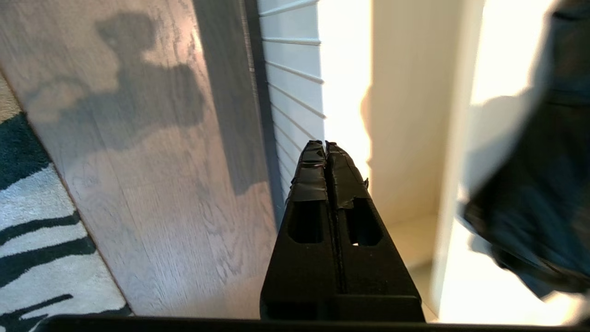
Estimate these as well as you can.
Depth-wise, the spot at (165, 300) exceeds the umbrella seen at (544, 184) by 0.490 metres.
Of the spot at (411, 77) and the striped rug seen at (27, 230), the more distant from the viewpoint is the striped rug seen at (27, 230).
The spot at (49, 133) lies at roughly 0.494 metres from the camera.
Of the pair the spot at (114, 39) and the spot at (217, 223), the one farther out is the spot at (217, 223).
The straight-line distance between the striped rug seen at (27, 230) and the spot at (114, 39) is 0.378 metres.
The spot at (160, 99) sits 0.529 metres from the camera.
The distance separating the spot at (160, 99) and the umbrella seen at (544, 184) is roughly 0.544 metres.
